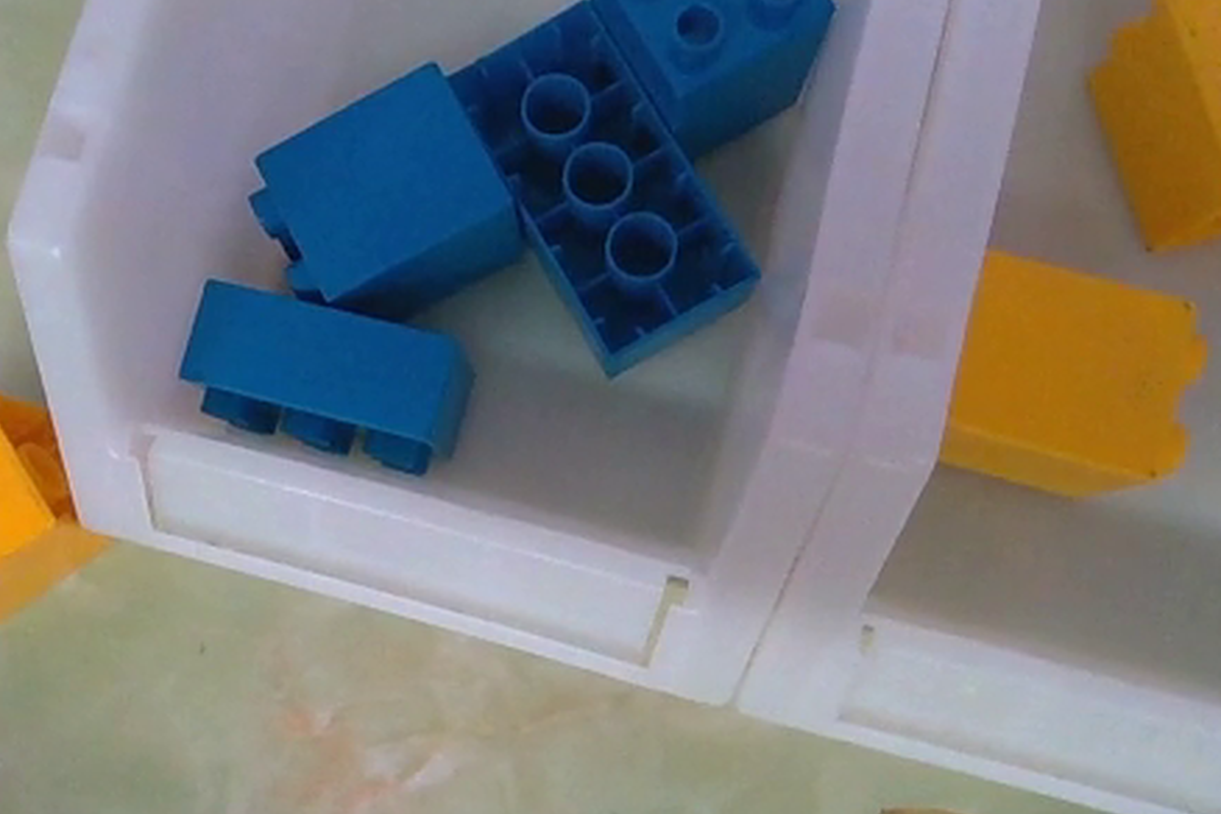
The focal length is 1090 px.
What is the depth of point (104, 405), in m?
0.17
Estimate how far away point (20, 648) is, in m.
0.23
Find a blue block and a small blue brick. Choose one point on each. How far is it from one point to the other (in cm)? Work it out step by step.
Blue block: pixel (712, 6), depth ≈ 18.4 cm
Small blue brick: pixel (386, 202), depth ≈ 19.6 cm
Gap in the image plane ≈ 6.5 cm
Depth gap = 19.6 - 18.4 = 1.2 cm
Total distance = sqrt(gap in the image plane^2 + depth gap^2) = sqrt(6.5^2 + 1.2^2) = 6.6 cm
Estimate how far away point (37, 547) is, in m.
0.20
